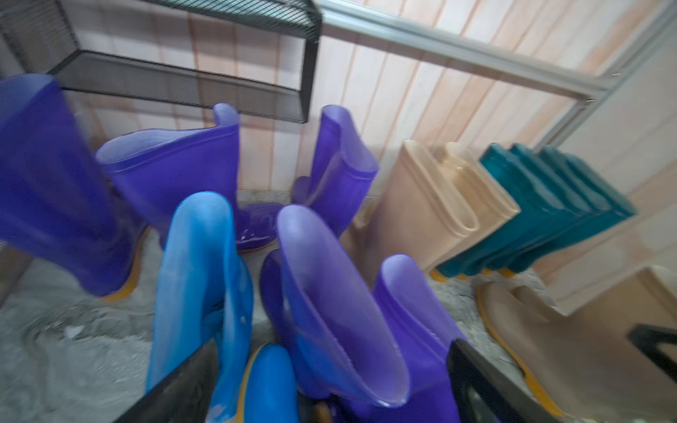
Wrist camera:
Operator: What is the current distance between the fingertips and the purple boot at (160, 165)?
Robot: Distance is 10.5 inches.
